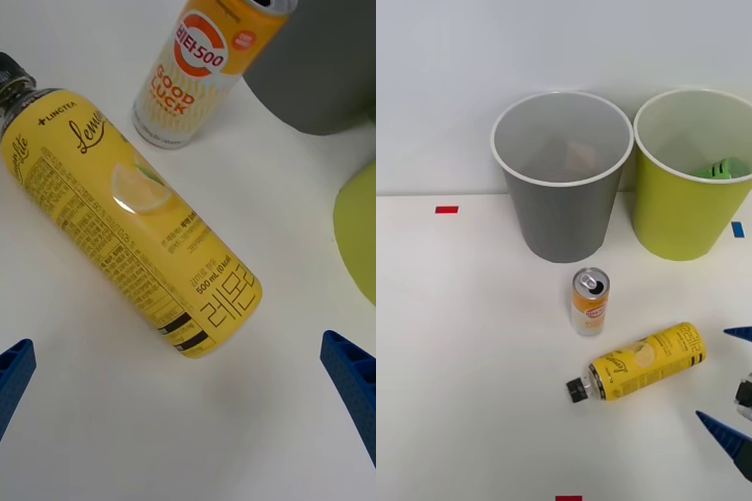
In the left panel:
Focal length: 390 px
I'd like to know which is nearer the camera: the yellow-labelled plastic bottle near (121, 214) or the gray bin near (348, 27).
The yellow-labelled plastic bottle
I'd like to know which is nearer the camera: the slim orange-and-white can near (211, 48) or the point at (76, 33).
The slim orange-and-white can near (211, 48)
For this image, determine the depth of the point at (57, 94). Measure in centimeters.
20.2 centimeters
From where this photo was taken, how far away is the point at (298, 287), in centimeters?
31.8 centimeters
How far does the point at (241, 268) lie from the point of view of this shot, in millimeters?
221 millimeters
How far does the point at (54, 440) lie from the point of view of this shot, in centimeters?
20.5 centimeters
